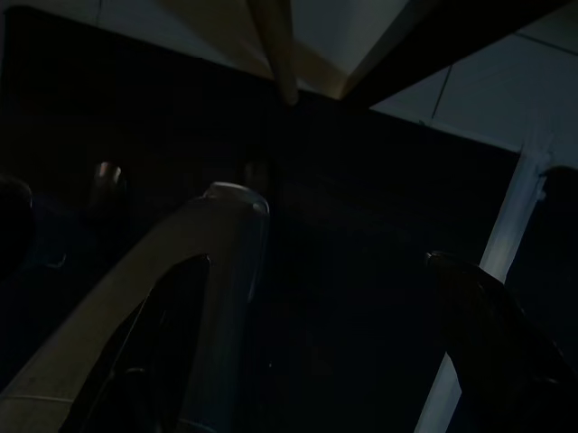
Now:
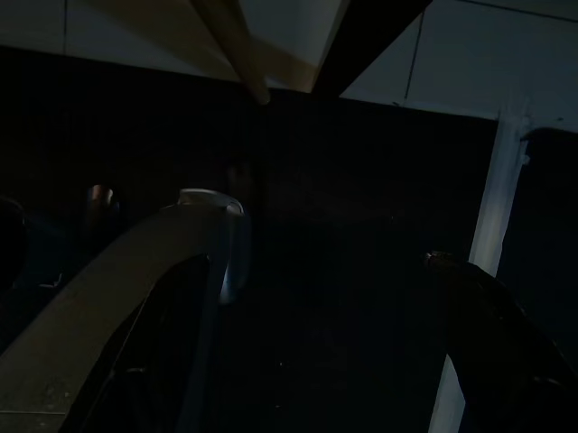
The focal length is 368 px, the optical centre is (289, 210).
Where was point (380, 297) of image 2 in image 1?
[379, 312]
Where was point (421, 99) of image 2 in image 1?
[447, 122]
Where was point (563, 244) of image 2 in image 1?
[565, 284]
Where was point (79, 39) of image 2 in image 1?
[114, 13]
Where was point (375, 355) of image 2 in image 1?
[365, 370]
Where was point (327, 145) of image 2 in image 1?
[348, 155]
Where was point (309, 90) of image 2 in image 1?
[338, 97]
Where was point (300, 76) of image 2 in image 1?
[332, 82]
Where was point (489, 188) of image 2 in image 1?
[502, 219]
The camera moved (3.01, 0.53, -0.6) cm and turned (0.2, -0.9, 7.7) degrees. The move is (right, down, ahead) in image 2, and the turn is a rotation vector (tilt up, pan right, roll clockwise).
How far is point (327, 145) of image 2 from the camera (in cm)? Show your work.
In image 1: (348, 155)
Lens distortion: small
Corrected for the turn = (348, 155) rotated by (-0.2, 0.9, -7.7) degrees = (346, 148)
Shift in x = 346 - 327 = 19 px
Pixels from centre = 346 - 289 = 57 px
Depth = (focal length × move right - pixels from centre × move ahead) / shift = (368 × 3.01 - 57 × (-0.6)) / 19 = (1107.68 - (-34.2)) / 19 = 1141.88 / 19 = 60.1 cm
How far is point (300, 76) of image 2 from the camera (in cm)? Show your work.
In image 1: (332, 82)
Lens distortion: small
Corrected for the turn = (332, 82) rotated by (-0.2, 0.9, -7.7) degrees = (320, 78)
Shift in x = 320 - 300 = 20 px
Pixels from centre = 320 - 289 = 31 px
Depth = (focal length × move right - pixels from centre × move ahead) / shift = (368 × 3.01 - 31 × (-0.6)) / 20 = (1107.68 - (-18.6)) / 20 = 1126.28 / 20 = 56.3 cm
